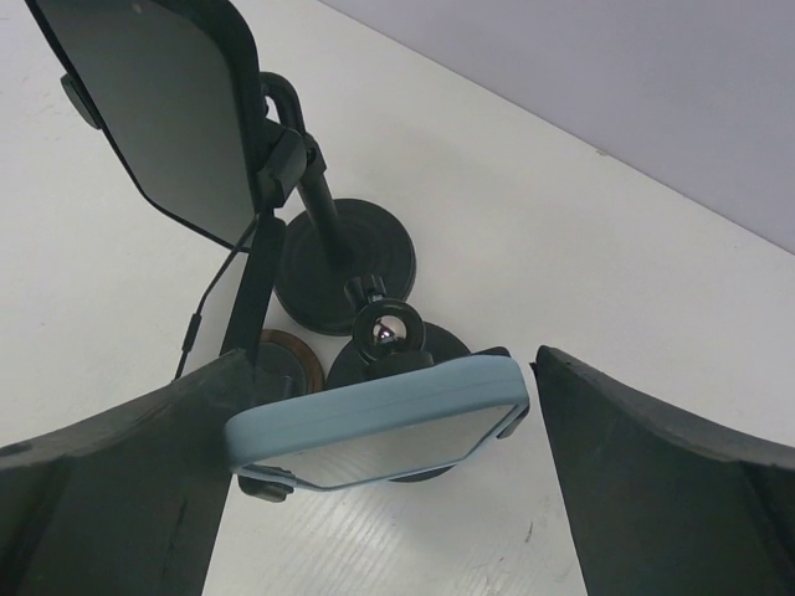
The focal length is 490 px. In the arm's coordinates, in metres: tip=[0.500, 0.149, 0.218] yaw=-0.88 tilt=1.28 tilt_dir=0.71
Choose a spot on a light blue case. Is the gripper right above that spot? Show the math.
Light blue case: pixel (462, 394)
Going straight down, the gripper lands at: (397, 375)
Gap right in the picture: about 0.018 m
Gap up in the picture: about -0.017 m
Picture right, in the arm's axes = (cos(yaw), sin(yaw)) = (cos(-0.88), sin(-0.88)) = (0.637, -0.771)
Picture up, in the arm's axes = (-sin(yaw), cos(yaw)) = (0.771, 0.637)
Move = gap right * picture right + gap up * picture up = 0.018 * (0.637, -0.771) + (-0.017) * (0.771, 0.637) = (-0.002, -0.025) m
Goal = tip + move = (0.500, 0.149) + (-0.002, -0.025) = (0.498, 0.124) m
Distance to move = sqrt((-0.002)^2 + (-0.025)^2) = 0.025 m
Lined up (within 0.02 m)? 0.025 >= 0.02, so no
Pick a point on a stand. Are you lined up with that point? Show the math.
Stand: pixel (343, 239)
Going straight down, the gripper lands at: (397, 375)
Gap right in the picture: about -0.045 m
Gap up in the picture: about 0.131 m
Picture right, in the arm's axes = (cos(yaw), sin(yaw)) = (cos(-0.88), sin(-0.88)) = (0.637, -0.771)
Picture up, in the arm's axes = (-sin(yaw), cos(yaw)) = (0.771, 0.637)
Move = gap right * picture right + gap up * picture up = -0.045 * (0.637, -0.771) + 0.131 * (0.771, 0.637) = (0.072, 0.118) m
Goal = tip + move = (0.500, 0.149) + (0.072, 0.118) = (0.572, 0.267) m
Distance to move = sqrt(0.072^2 + 0.118^2) = 0.138 m
Lined up (within 0.02 m)? 0.138 >= 0.02, so no
